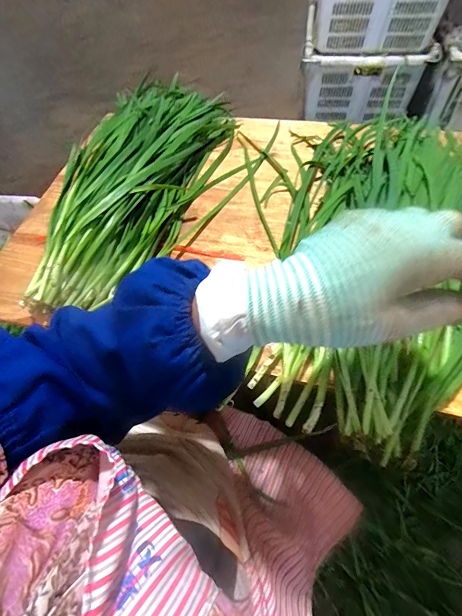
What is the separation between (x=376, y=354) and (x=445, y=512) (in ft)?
2.594

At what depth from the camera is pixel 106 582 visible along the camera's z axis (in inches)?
6.61

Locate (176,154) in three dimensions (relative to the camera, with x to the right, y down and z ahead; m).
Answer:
(-0.080, -0.224, 0.454)

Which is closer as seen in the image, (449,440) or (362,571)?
(362,571)

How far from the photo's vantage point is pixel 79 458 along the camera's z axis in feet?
0.766

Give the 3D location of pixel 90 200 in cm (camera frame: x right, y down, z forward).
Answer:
(-17.7, -13.5, 39.1)

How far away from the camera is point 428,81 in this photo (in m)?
1.315

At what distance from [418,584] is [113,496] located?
828 mm

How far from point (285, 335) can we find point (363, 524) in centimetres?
78.8

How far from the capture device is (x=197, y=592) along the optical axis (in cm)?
20.9

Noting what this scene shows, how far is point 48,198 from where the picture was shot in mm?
509

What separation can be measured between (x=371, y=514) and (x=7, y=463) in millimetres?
810

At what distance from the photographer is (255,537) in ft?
1.159

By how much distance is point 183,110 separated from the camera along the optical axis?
0.516 metres

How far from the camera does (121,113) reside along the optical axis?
1.717 feet

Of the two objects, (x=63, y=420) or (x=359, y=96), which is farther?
(x=359, y=96)

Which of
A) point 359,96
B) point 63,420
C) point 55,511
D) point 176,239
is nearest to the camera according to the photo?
point 55,511

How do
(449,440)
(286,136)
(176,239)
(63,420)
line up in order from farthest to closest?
(449,440) → (286,136) → (176,239) → (63,420)

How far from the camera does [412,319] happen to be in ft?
0.557

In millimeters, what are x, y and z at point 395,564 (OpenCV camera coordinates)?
(367, 573, 696)

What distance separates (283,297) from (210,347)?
0.053 meters

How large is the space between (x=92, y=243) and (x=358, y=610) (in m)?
0.914

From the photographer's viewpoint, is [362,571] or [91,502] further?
[362,571]
